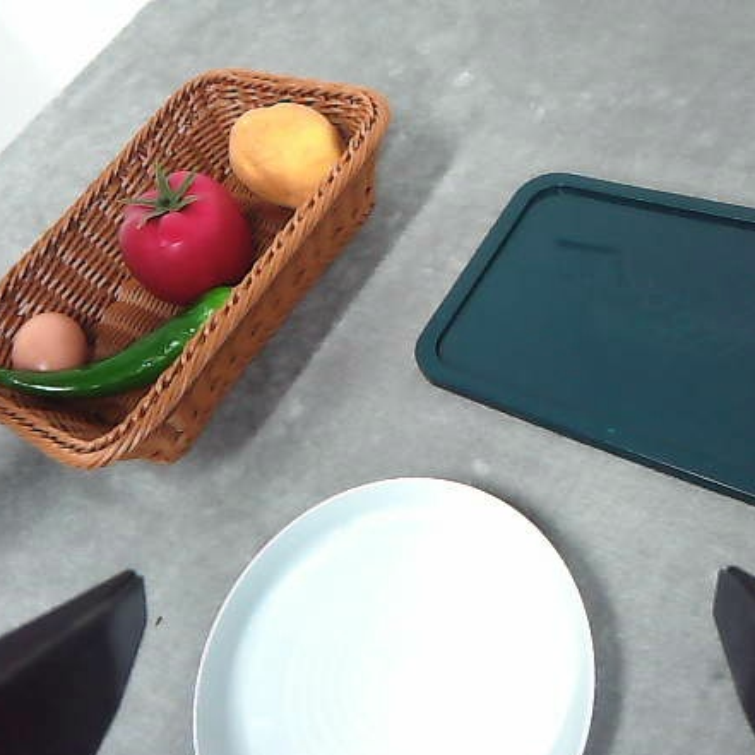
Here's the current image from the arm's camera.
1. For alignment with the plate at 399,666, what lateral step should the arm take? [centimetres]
Left: 1.4 cm
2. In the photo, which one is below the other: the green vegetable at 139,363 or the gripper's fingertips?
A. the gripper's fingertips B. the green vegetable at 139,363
A. the gripper's fingertips
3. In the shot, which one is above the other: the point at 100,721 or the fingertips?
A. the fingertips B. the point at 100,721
A. the fingertips
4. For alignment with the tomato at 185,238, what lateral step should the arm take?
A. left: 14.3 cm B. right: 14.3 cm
A. left: 14.3 cm
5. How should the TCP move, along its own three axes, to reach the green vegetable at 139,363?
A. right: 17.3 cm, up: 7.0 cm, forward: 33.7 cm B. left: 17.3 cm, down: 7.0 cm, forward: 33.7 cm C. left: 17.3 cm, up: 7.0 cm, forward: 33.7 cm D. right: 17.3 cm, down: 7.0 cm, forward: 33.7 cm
B. left: 17.3 cm, down: 7.0 cm, forward: 33.7 cm
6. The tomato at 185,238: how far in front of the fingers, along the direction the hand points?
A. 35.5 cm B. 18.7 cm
A. 35.5 cm
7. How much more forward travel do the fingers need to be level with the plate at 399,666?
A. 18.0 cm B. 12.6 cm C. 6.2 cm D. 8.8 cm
A. 18.0 cm
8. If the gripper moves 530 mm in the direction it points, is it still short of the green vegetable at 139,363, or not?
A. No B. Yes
A. No
